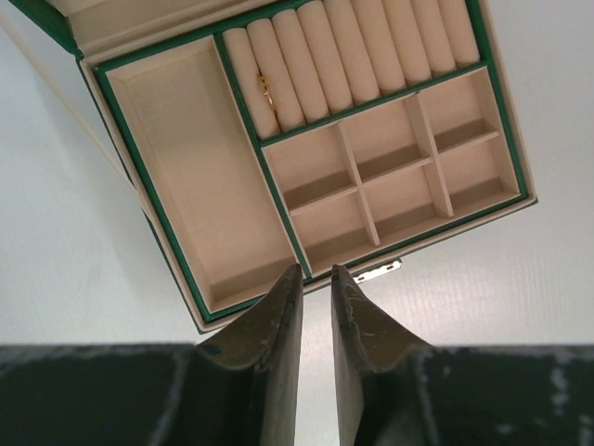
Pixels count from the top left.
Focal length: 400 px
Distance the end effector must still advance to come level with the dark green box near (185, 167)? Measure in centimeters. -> Approx. 10.0 cm.
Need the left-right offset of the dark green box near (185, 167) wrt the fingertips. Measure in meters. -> About 0.081 m left, I think.
